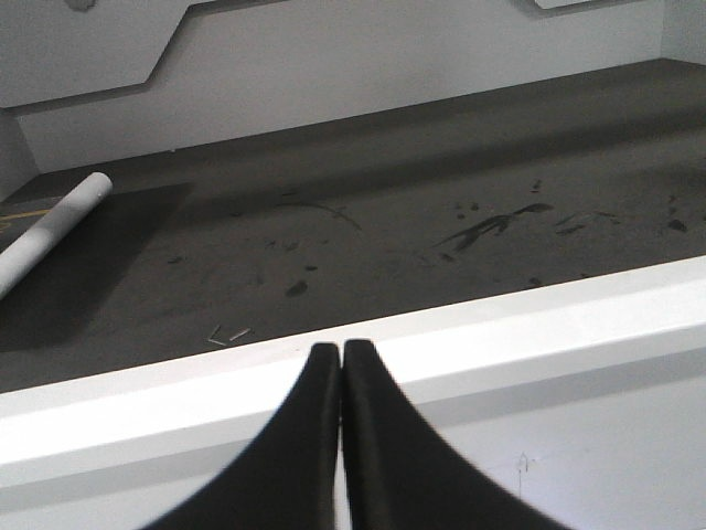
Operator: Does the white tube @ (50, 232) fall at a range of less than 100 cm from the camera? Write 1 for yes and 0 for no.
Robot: 1
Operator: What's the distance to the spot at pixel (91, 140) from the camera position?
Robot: Roughly 103.8 cm.
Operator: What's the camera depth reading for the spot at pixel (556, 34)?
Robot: Roughly 103.1 cm.
